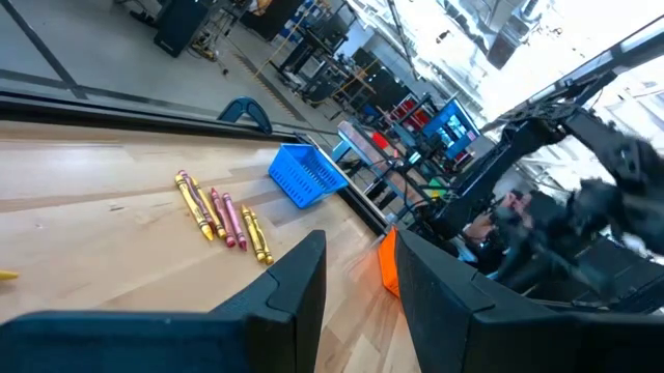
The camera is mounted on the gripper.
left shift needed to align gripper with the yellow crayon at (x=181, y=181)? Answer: yes
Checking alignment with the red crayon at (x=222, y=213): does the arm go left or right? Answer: left
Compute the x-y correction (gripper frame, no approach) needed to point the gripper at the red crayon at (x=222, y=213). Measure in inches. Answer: left 5.5 inches, down 4.1 inches
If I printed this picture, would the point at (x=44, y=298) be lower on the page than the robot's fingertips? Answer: yes
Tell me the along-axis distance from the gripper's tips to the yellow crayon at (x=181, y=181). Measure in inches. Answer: 10.3 inches
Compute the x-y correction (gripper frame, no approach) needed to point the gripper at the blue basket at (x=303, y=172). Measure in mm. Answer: left 62 millimetres, down 105 millimetres
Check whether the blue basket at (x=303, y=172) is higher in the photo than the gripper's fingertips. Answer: yes
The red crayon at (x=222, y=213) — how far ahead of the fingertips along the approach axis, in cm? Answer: 25.9 centimetres
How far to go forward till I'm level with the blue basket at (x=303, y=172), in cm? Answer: 42.7 centimetres
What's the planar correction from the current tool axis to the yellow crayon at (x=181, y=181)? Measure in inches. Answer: left 7.3 inches, down 2.6 inches
